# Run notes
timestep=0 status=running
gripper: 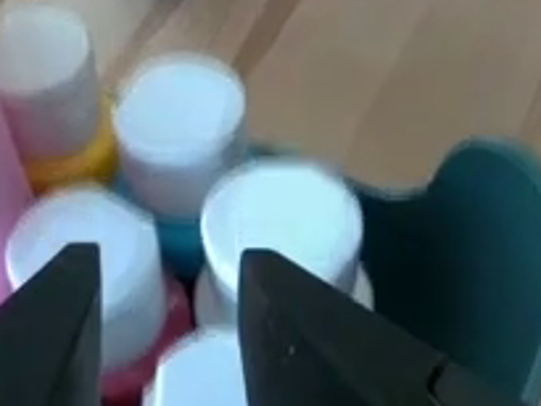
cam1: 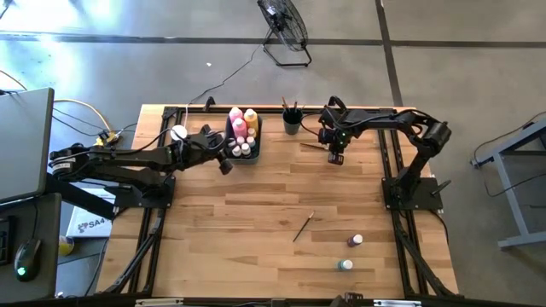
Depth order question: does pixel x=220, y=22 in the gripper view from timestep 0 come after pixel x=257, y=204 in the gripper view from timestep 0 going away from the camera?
yep
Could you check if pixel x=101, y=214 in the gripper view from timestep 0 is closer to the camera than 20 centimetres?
yep
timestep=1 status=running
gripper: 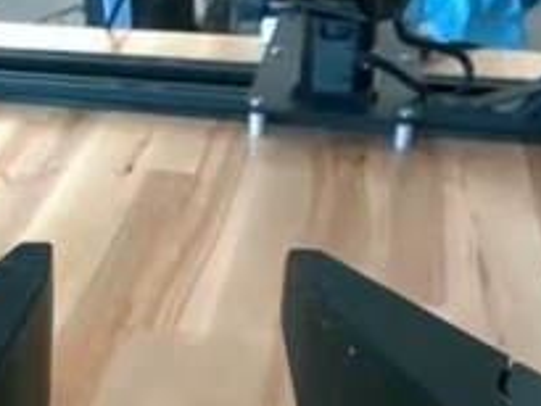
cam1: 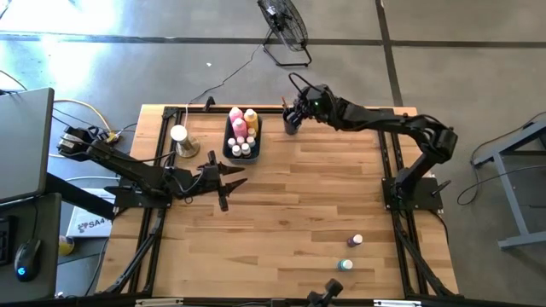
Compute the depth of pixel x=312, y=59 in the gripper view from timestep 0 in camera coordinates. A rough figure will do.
around 32 centimetres
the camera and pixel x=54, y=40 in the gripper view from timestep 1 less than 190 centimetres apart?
yep
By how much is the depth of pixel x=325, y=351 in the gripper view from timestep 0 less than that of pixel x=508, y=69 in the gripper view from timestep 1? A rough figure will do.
68 centimetres
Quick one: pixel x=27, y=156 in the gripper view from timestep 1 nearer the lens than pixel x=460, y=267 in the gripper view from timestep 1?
nope
